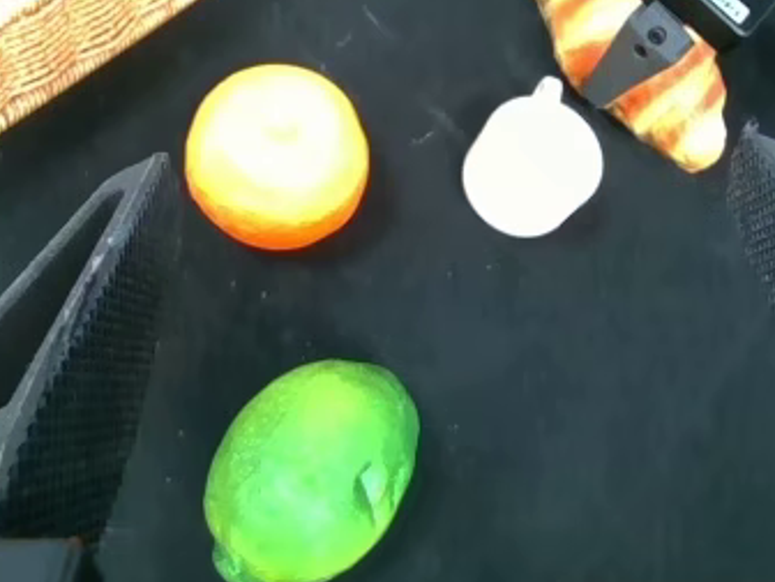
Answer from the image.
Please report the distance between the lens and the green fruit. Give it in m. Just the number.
0.232

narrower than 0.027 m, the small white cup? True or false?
False

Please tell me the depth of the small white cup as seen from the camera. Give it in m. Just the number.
0.320

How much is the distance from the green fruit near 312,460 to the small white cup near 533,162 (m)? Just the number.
0.156

